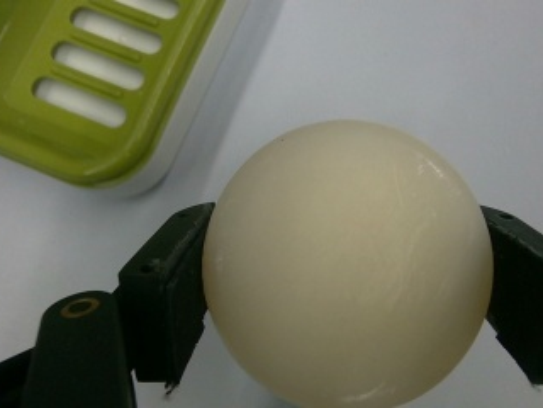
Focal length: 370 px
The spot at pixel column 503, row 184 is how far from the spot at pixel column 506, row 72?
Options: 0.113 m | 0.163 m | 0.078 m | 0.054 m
0.054 m
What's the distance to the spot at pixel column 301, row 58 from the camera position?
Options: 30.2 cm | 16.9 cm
16.9 cm
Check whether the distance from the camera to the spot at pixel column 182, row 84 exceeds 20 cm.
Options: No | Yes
No
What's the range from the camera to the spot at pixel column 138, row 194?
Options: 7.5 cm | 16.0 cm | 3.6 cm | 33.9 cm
16.0 cm
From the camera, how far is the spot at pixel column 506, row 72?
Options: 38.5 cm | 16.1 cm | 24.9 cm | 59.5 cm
16.1 cm
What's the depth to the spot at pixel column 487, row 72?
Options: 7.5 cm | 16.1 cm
16.1 cm
